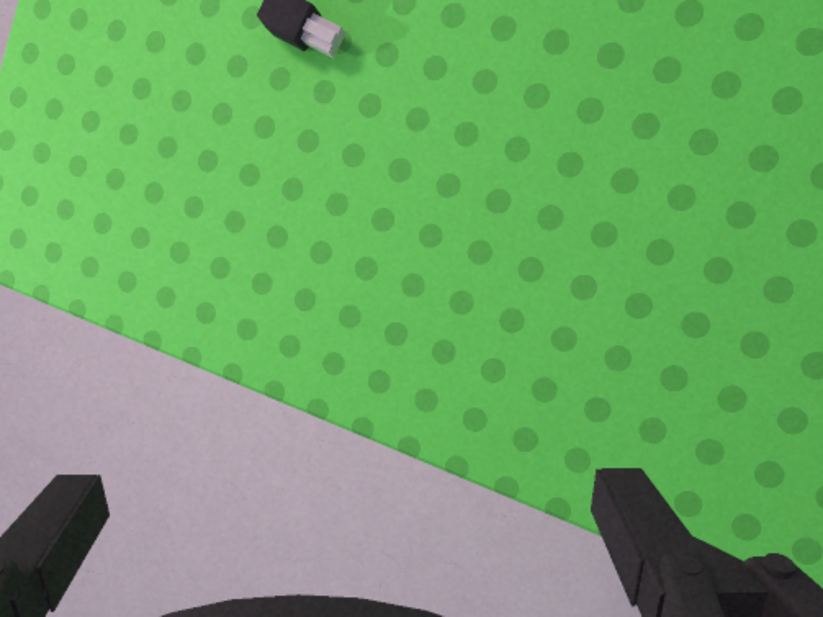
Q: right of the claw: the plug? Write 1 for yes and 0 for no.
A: 0
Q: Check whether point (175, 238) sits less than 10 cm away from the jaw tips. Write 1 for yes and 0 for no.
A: 0
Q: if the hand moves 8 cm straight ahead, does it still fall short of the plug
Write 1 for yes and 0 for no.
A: 1
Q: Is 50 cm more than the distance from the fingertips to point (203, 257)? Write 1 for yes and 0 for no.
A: 1
